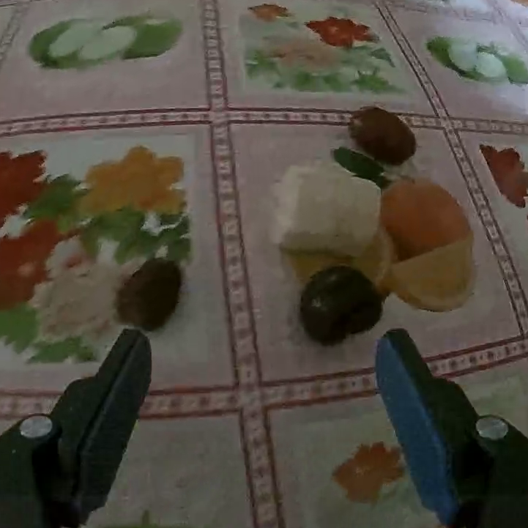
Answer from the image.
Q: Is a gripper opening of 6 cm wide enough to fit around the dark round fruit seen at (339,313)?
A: Yes
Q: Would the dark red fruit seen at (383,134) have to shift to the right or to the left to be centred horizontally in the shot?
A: left
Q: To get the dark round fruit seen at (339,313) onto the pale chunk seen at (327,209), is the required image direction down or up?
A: up
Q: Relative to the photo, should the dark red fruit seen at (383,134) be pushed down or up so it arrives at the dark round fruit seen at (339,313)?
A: down
